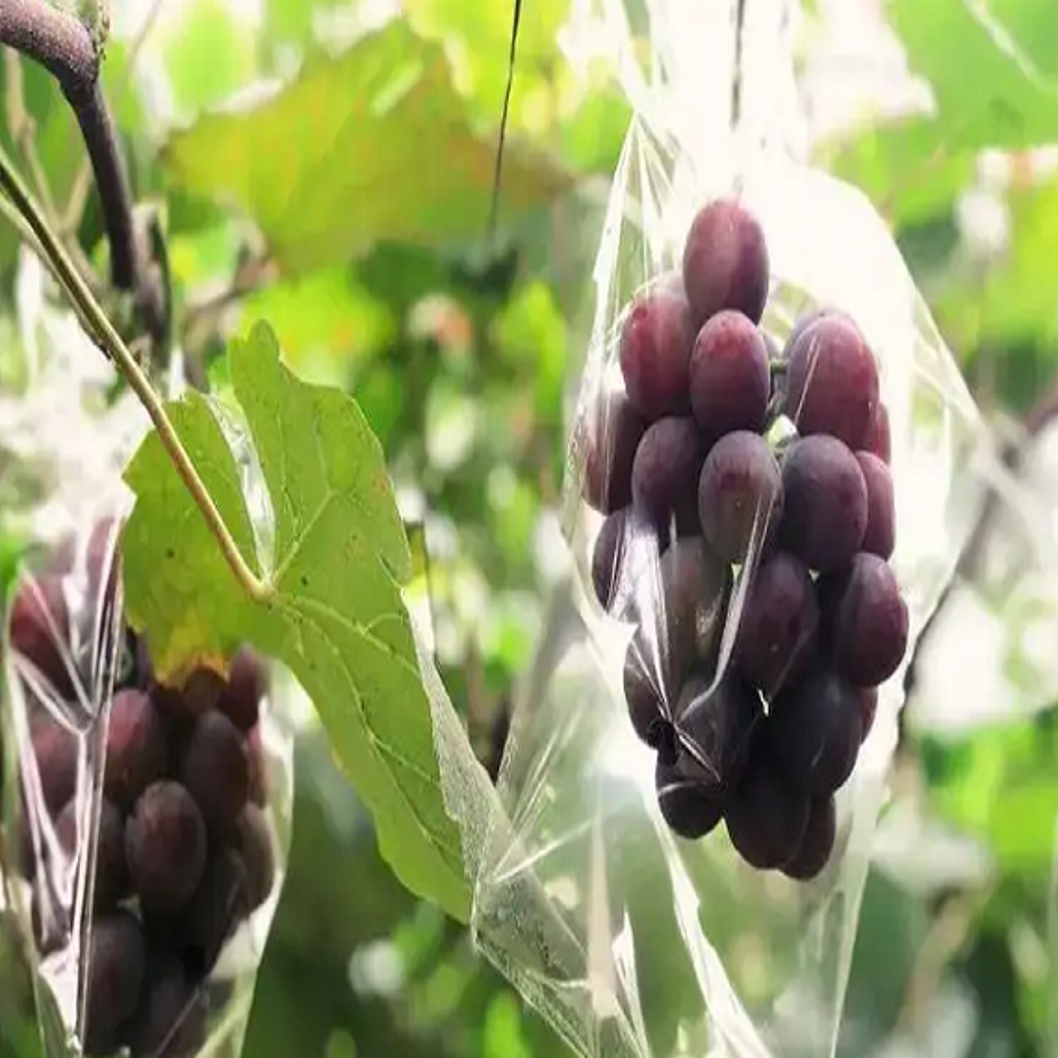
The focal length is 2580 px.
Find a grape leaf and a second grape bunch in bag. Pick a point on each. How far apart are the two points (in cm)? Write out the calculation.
Grape leaf: pixel (307, 593), depth ≈ 57.0 cm
Second grape bunch in bag: pixel (745, 544), depth ≈ 51.2 cm
Offset in the image plane ≈ 9.3 cm
Depth offset = 57.0 - 51.2 = 5.8 cm
Distance = √(offset in the image plane² + depth offset²) = √(9.3² + 5.8²) = 11.0 cm
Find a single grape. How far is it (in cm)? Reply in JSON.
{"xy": [776, 624], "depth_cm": 51.1}
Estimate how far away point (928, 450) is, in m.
0.586
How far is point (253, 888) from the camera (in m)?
0.647
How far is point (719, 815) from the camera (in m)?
0.532
